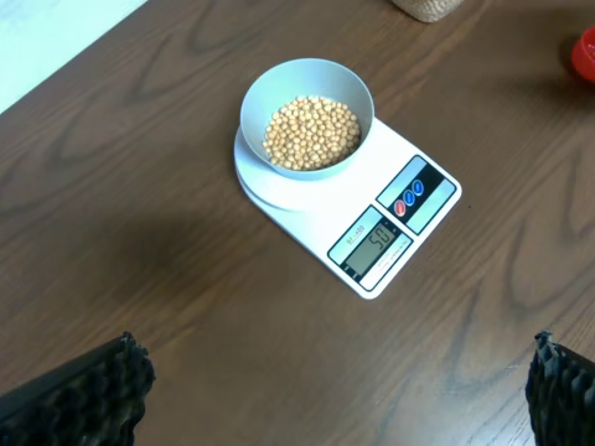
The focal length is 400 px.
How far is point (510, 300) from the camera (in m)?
0.39
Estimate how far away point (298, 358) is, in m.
0.38
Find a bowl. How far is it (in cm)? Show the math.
Pixel: (304, 76)
Edge pixels: (263, 161), (353, 72)
Apparent size = √((353 - 263)² + (161 - 72)²) = 127 px
Physical size ≈ 11.9 cm
Distance from the camera = focal length · physical size / apparent size = 400 · 11.9 / 127 = 37.5 cm
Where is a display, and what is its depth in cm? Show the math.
Pixel: (361, 259)
Edge pixels: (354, 268), (388, 229)
Apparent size = √((388 - 354)² + (268 - 229)²) = 52 px
Physical size ≈ 5.1 cm
Distance from the camera = focal length · physical size / apparent size = 400 · 5.1 / 52 = 39.2 cm
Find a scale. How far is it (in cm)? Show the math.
Pixel: (361, 216)
Edge pixels: (290, 234), (385, 124)
Apparent size = √((385 - 290)² + (234 - 124)²) = 145 px
Physical size ≈ 15.4 cm
Distance from the camera = focal length · physical size / apparent size = 400 · 15.4 / 145 = 42.5 cm
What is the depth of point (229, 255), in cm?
40.9
